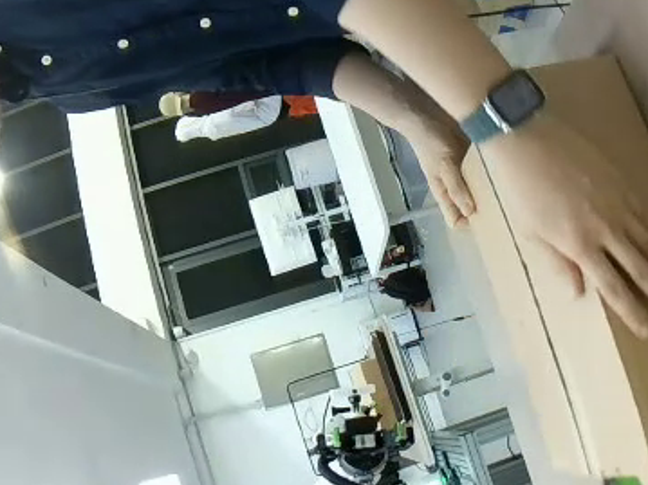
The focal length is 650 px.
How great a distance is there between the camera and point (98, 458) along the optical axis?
3.541m

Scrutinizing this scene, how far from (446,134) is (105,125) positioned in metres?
5.563

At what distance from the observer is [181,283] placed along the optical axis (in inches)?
237.59

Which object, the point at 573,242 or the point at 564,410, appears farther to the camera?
the point at 564,410

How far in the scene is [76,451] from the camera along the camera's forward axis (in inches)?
128.80

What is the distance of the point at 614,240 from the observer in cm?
44.5

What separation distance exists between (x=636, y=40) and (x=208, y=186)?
18.468 ft

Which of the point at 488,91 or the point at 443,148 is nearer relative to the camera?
the point at 488,91

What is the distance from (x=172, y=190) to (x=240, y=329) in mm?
1445

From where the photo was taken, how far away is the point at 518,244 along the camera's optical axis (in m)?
0.593

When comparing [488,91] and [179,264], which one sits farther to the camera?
[179,264]

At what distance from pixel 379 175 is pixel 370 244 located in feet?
1.025

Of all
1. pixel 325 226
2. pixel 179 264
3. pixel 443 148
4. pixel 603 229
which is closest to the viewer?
pixel 603 229

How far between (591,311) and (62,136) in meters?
5.902

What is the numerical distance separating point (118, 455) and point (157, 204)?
2.679m

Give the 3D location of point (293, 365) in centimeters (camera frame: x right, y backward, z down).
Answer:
(-29.9, -609.0, 115.1)

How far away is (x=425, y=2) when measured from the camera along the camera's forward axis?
0.479 metres

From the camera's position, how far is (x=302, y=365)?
239.83 inches

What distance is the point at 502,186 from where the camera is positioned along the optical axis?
49.2 centimetres

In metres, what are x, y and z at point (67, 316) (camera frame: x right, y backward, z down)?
(-1.571, -3.772, 0.417)

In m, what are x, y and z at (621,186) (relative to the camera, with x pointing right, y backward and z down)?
(0.223, -0.457, -0.046)

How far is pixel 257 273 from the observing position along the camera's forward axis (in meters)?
6.044

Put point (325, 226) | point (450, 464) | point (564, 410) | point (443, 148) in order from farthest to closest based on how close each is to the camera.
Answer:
point (325, 226)
point (450, 464)
point (443, 148)
point (564, 410)
